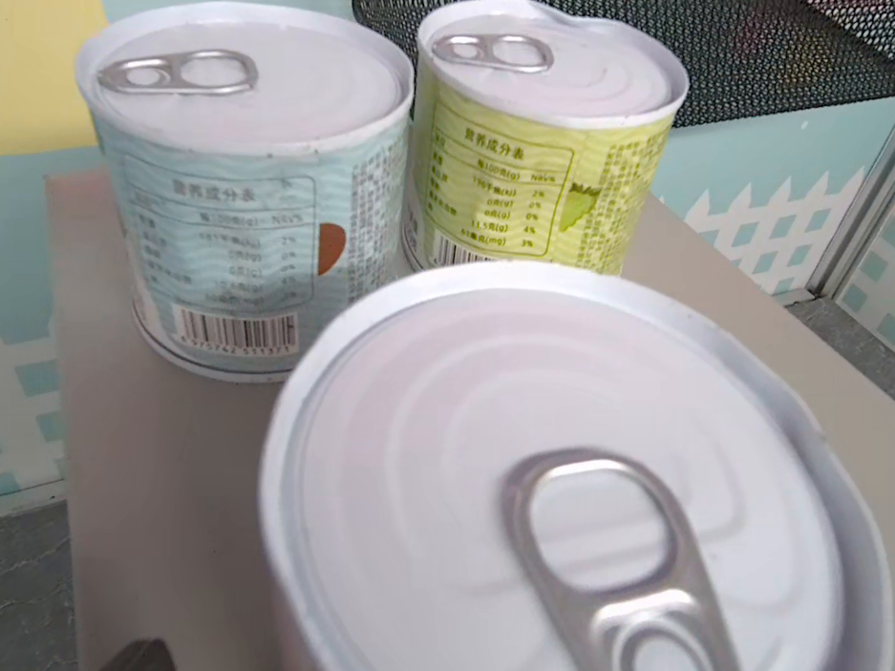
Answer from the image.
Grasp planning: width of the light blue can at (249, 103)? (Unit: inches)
Best guess: 2.5 in.
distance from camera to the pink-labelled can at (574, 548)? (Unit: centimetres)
The camera is 7.1 cm from the pink-labelled can at (574, 548).
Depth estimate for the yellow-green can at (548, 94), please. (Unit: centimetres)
I'd say 16.4 cm.
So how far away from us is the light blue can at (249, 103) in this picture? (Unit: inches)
Close to 5.5 in.
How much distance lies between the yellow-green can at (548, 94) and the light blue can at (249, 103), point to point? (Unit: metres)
Just about 0.074 m.
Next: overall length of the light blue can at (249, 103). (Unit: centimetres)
Roughly 9.2 cm at its longest.
